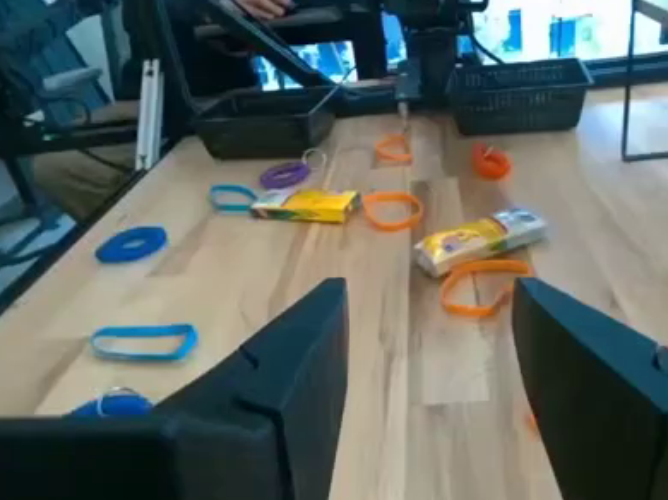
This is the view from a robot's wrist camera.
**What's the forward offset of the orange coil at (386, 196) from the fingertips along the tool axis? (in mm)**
389 mm

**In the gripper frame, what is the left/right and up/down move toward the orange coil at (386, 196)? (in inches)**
0.5 in to the left, 4.7 in down

